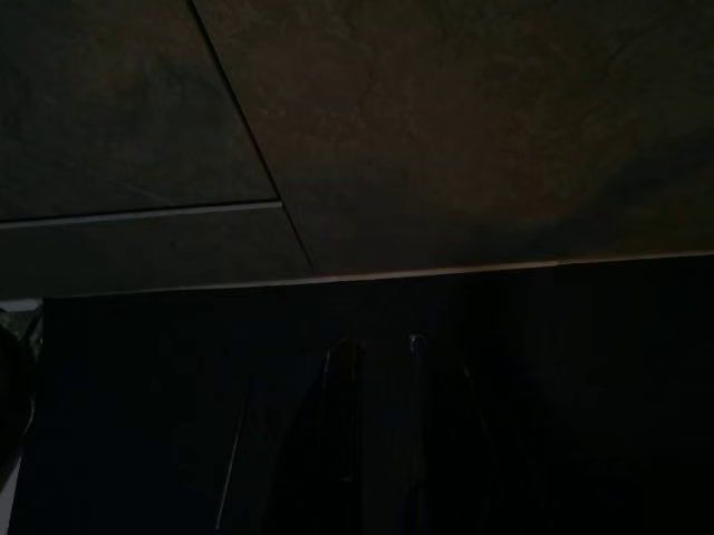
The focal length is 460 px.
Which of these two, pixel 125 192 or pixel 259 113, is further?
pixel 125 192

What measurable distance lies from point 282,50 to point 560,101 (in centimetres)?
18.4

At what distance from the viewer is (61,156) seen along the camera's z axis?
32.1cm

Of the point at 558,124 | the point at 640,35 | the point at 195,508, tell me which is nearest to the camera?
the point at 640,35

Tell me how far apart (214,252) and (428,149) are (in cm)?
31.1

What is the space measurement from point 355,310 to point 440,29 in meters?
0.532

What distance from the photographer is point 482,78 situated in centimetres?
27.5

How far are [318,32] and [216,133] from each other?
0.112 m

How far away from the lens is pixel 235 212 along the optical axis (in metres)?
0.434

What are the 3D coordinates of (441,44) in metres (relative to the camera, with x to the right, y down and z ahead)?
(0.042, -0.122, 0.245)

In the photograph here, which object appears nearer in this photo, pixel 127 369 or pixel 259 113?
pixel 259 113

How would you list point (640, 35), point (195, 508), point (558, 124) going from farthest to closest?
point (195, 508) > point (558, 124) > point (640, 35)

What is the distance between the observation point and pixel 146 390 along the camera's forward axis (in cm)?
69.0

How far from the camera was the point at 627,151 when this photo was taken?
0.368 m

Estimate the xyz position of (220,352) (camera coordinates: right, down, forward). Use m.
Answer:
(-0.224, 0.134, 0.707)

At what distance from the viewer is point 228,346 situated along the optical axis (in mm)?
710

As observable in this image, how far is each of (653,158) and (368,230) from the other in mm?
275

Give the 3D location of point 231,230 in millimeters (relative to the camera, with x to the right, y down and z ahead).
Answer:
(-140, -39, 480)

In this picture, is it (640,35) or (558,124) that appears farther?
(558,124)

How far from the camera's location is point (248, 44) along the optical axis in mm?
238

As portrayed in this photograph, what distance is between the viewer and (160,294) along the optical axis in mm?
729

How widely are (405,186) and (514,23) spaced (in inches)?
7.30

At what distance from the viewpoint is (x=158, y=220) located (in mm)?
437
